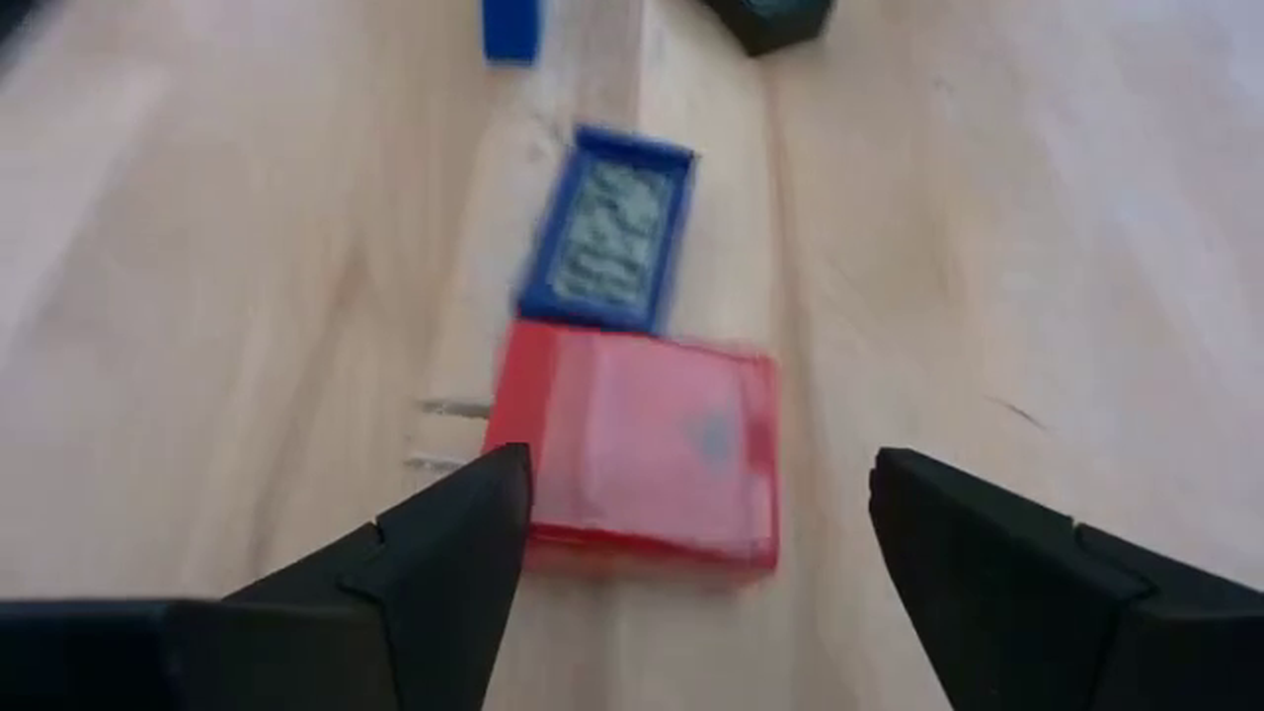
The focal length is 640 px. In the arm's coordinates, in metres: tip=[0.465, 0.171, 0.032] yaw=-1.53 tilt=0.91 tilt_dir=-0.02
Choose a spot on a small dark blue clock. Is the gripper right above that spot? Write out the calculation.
Small dark blue clock: at (607, 243)
Where the gripper would land: (674, 519)
Error right in the image ≈ -0.015 m
Error up in the image ≈ 0.062 m
Image right, in the arm's axes = (cos(yaw), sin(yaw)) = (cos(-1.53), sin(-1.53)) = (0.041, -0.999)
Image up, in the arm's axes = (-sin(yaw), cos(yaw)) = (0.999, 0.041)
Move = error right · image right + error up · image up = -0.015 · (0.041, -0.999) + 0.062 · (0.999, 0.041) = (0.061, 0.018) m
Target = tip + move = (0.465, 0.171) + (0.061, 0.018) = (0.526, 0.189) m
Distance to move = √(0.061² + 0.018²) = 0.064 m
Lined up (within 0.02 m)? 0.064 ≥ 0.02, so no
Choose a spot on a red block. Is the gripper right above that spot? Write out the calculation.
Red block: at (642, 413)
Where the gripper would land: (674, 519)
Error right in the image ≈ -0.009 m
Error up in the image ≈ 0.012 m
Image right, in the arm's axes = (cos(yaw), sin(yaw)) = (cos(-1.53), sin(-1.53)) = (0.041, -0.999)
Image up, in the arm's axes = (-sin(yaw), cos(yaw)) = (0.999, 0.041)
Move = error right · image right + error up · image up = -0.009 · (0.041, -0.999) + 0.012 · (0.999, 0.041) = (0.012, 0.009) m
Target = tip + move = (0.465, 0.171) + (0.012, 0.009) = (0.477, 0.180) m
Distance to move = √(0.012² + 0.009²) = 0.015 m
Lined up (within 0.02 m)? 0.015 < 0.02, so yes
